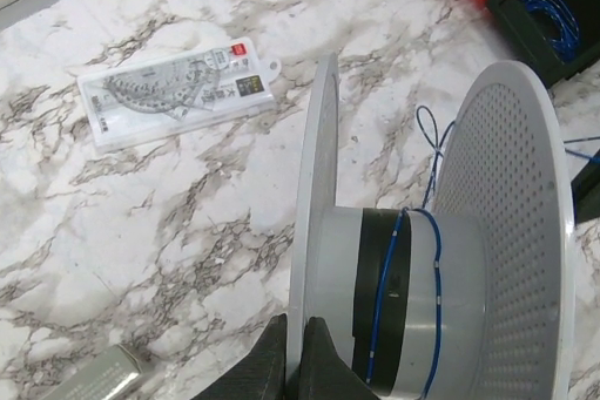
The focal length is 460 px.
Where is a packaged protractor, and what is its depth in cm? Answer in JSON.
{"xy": [142, 102], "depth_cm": 44.3}
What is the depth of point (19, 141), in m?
0.420
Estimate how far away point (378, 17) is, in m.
0.505
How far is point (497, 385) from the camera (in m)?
0.142
